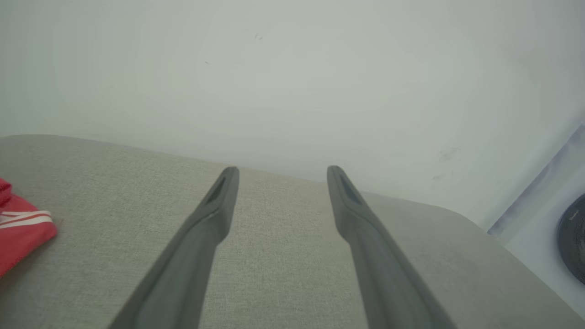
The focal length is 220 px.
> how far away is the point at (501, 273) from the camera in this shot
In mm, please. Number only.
417
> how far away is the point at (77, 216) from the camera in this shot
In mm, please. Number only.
245
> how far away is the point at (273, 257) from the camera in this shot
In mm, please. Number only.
280
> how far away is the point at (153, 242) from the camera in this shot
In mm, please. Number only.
248
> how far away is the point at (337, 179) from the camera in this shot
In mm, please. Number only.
94
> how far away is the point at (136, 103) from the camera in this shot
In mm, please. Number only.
554
